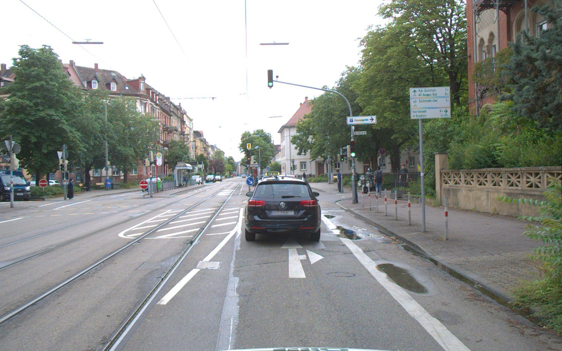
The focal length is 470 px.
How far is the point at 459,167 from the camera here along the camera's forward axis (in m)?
17.1

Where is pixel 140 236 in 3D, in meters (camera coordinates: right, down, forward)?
(-3.80, 1.59, 12.39)

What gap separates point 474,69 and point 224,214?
564 inches

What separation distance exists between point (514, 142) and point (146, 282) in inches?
519

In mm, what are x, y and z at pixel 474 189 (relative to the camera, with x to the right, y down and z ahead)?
(6394, 534, 16002)

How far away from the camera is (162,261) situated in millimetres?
8505

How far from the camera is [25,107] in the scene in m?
41.4

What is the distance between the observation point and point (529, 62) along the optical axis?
9656 millimetres

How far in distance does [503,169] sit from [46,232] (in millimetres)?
13672

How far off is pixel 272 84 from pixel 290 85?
0.97 meters

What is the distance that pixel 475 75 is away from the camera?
2764 cm

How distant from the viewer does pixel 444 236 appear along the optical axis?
10.8 meters

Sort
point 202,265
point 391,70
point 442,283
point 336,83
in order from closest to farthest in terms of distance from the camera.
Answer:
point 442,283 < point 202,265 < point 391,70 < point 336,83

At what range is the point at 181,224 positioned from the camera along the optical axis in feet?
50.0

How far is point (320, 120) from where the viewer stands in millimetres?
43899

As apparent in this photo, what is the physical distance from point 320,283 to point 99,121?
5319cm

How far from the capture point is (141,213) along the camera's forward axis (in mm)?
20726

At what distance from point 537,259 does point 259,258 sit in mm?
5217

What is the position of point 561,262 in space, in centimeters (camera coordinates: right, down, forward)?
(268, 83, 459)

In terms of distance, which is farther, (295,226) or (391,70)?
(391,70)

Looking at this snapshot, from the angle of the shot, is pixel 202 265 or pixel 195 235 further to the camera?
pixel 195 235

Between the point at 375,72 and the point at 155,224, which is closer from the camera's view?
the point at 155,224

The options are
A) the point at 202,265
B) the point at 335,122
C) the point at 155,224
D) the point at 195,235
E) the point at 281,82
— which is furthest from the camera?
the point at 335,122
